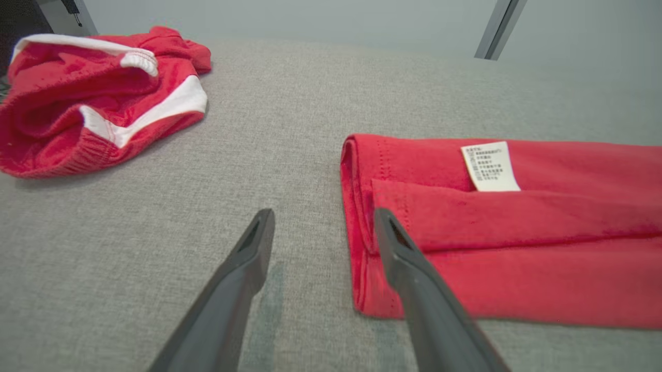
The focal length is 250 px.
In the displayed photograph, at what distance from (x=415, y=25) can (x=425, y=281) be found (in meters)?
0.683

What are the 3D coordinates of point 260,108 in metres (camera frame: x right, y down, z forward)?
(-0.060, -0.074, 0.213)

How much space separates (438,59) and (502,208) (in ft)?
0.887

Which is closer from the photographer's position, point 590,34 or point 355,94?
point 355,94

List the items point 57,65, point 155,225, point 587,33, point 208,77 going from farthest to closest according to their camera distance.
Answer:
1. point 587,33
2. point 208,77
3. point 57,65
4. point 155,225

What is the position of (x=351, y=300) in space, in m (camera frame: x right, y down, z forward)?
(0.010, 0.050, 0.121)

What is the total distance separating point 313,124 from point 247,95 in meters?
0.075

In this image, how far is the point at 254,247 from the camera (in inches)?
3.27

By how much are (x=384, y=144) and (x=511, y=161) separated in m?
0.079

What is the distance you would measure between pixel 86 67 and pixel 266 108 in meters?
0.134

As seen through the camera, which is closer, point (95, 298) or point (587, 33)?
point (95, 298)

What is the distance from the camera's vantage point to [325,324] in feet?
0.375

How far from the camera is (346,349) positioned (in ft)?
0.359

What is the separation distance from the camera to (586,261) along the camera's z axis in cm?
12.1

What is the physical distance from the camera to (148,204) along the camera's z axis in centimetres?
14.7

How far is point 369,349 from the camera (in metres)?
0.110

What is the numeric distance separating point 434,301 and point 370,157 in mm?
88

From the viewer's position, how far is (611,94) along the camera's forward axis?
0.972 feet

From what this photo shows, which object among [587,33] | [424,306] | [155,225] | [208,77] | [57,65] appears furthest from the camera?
[587,33]

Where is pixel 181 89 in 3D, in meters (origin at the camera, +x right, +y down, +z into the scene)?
(-0.115, -0.082, 0.192)

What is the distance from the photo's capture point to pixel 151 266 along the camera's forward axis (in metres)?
0.126

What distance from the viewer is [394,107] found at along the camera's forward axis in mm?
222

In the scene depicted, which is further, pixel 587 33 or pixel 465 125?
pixel 587 33
